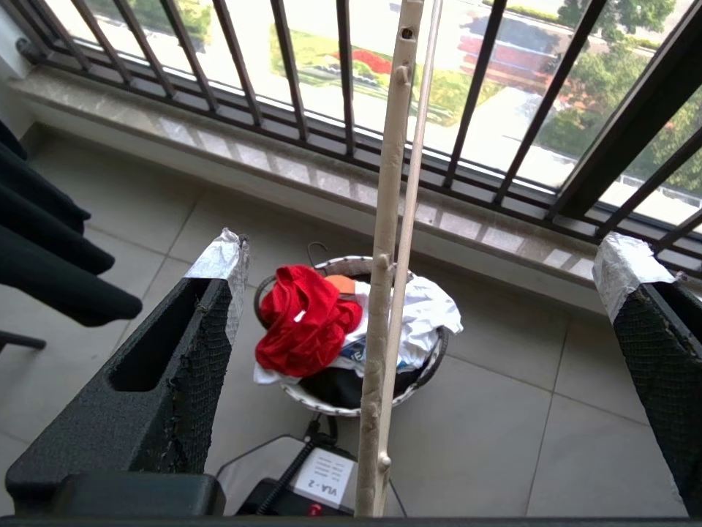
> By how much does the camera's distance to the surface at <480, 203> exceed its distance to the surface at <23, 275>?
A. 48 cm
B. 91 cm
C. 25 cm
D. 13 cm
A
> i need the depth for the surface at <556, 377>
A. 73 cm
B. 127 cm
B
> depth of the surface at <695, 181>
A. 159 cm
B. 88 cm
B
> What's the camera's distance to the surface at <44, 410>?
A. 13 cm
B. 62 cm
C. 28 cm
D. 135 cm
D
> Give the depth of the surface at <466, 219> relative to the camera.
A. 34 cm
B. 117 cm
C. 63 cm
B
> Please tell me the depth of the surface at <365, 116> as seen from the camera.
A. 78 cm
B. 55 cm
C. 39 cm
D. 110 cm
D
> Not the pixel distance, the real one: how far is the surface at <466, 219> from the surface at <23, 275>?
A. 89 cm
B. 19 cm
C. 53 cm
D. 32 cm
A
